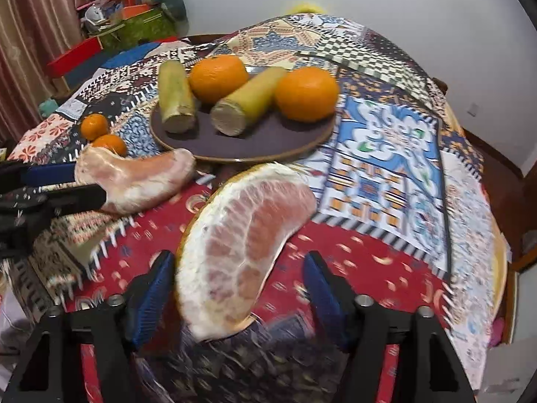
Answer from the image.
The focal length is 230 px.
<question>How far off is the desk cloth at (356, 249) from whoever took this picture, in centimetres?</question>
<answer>13 cm, roughly.</answer>
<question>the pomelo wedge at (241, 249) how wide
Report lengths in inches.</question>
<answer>2 in</answer>
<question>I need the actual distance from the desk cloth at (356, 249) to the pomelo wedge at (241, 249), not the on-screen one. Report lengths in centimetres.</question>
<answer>I get 7 cm.</answer>
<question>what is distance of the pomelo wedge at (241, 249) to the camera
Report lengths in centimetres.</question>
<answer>About 11 cm from the camera.</answer>
